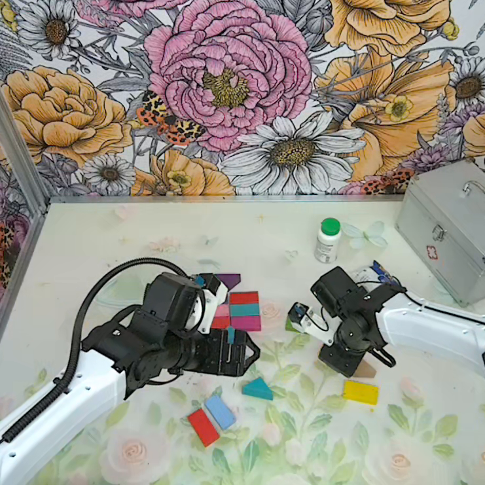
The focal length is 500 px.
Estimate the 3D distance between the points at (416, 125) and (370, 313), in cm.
61.1
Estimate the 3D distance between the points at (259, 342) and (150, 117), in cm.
54.3
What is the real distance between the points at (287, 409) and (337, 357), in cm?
14.6
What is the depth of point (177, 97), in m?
1.06
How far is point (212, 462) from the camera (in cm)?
84.3
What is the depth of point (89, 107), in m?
1.08
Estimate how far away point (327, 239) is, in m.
1.06
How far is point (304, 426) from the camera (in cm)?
88.3
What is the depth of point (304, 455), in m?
0.85
